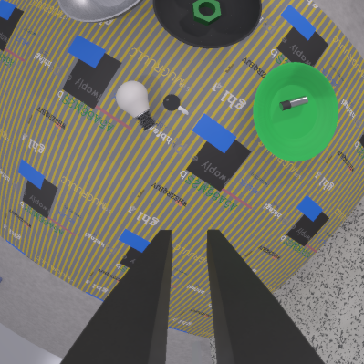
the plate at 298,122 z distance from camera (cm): 31.9
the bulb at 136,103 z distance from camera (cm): 27.7
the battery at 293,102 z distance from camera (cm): 29.4
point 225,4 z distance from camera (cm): 25.0
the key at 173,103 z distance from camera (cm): 31.3
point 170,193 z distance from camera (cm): 37.1
